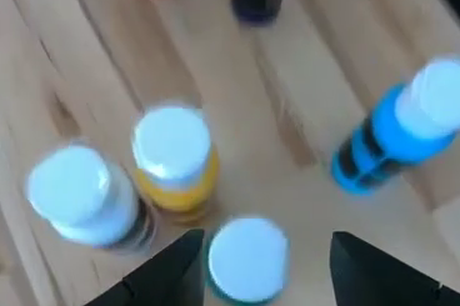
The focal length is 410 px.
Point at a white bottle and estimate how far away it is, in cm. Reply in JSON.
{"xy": [84, 196], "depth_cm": 13.3}
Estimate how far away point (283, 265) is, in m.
0.131
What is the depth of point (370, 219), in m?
0.239
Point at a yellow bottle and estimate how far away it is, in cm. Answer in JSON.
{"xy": [175, 153], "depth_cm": 13.9}
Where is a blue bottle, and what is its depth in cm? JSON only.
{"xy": [428, 108], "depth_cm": 15.0}
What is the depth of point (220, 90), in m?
0.254
